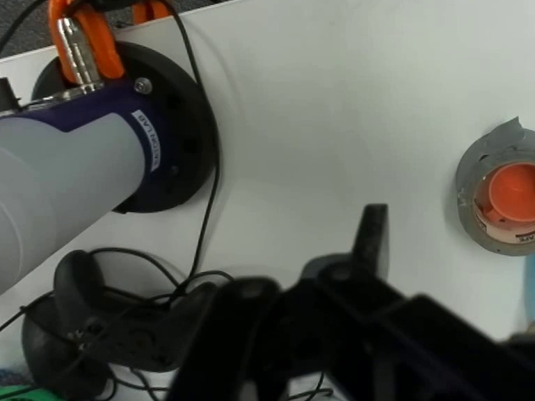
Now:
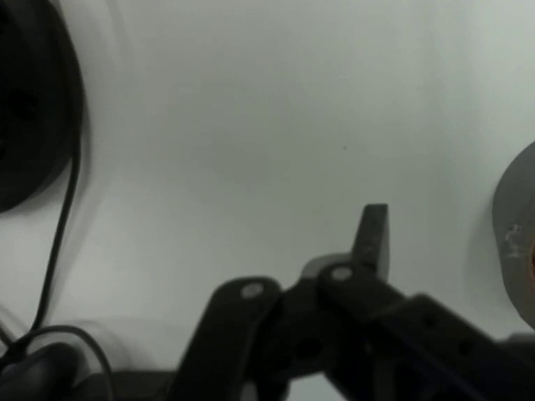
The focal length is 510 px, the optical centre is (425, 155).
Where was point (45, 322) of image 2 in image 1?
[197, 270]
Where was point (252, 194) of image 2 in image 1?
[316, 184]
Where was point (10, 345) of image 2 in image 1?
[177, 286]
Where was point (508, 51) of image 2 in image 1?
[454, 93]
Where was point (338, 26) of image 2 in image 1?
[359, 87]
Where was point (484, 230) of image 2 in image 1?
[453, 194]
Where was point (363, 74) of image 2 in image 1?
[375, 111]
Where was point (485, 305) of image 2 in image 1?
[459, 239]
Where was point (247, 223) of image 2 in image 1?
[314, 201]
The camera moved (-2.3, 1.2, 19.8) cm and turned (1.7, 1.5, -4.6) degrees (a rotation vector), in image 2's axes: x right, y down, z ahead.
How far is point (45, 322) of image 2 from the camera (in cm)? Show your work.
In image 1: (197, 270)
Lens distortion: small
Without the rotation = (197, 270) rotated by (-1.7, -1.5, 4.6) degrees = (170, 268)
Shift in x = 170 - 45 = 125 px
Pixels from centre = 170 - 425 = -255 px
Depth = (focal length · move right - pixels from centre · move ahead) / shift = (510 · (-2.3) - (-255) · 19.8) / 125 = (-1173 - (-5049)) / 125 = 3876 / 125 = 31.0 cm
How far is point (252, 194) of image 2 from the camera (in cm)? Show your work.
In image 1: (316, 184)
Lens distortion: small
Without the rotation = (316, 184) rotated by (-1.7, -1.5, 4.6) degrees = (299, 190)
Shift in x = 299 - 252 = 47 px
Pixels from centre = 299 - 425 = -126 px
Depth = (focal length · move right - pixels from centre · move ahead) / shift = (510 · (-2.3) - (-126) · 19.8) / 47 = (-1173 - (-2494.8)) / 47 = 1321.8 / 47 = 28.1 cm
